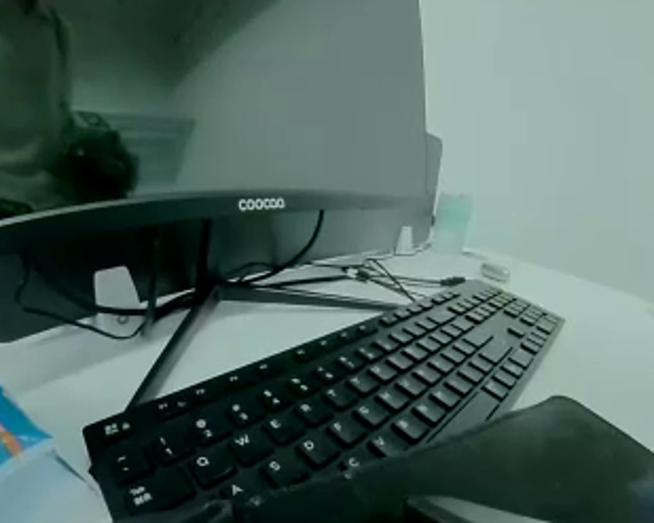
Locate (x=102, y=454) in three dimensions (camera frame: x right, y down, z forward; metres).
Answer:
(-0.096, 0.076, 0.100)

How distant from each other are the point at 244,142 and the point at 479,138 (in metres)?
0.813

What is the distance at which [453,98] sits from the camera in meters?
0.869

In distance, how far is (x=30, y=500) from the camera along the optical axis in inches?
2.62

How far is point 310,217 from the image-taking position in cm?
45.7

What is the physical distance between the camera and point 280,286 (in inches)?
15.55

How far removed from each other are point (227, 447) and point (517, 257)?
34.61 inches

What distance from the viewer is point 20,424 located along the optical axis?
0.083m

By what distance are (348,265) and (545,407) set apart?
1.178 ft

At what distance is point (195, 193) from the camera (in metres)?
0.197

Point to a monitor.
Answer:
[53, 60]

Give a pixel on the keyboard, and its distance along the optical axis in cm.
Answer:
(329,388), 16.5 cm

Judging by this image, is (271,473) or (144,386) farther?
(144,386)

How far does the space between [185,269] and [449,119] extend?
0.851 m

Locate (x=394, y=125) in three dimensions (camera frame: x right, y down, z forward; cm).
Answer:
(8.0, -16.4, 38.4)

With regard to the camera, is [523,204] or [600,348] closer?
[600,348]

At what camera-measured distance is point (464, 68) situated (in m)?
0.835

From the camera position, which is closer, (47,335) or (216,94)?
(216,94)

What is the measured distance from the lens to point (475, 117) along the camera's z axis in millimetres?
838
